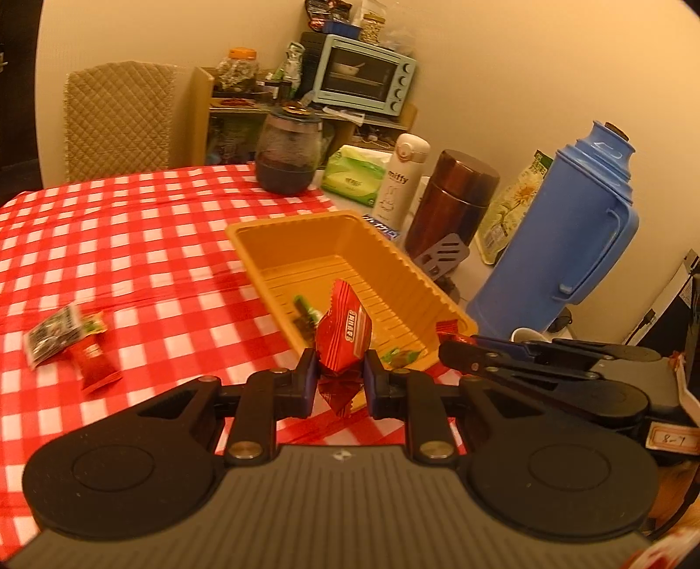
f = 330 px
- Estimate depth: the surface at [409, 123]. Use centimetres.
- 134.5 cm
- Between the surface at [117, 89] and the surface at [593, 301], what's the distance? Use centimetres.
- 168.0 cm
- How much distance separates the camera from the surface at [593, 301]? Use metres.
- 0.749 m
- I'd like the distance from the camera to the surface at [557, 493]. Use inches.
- 1.6 in
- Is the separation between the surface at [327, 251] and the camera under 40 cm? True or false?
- False
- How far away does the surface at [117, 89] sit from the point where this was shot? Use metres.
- 0.791 m
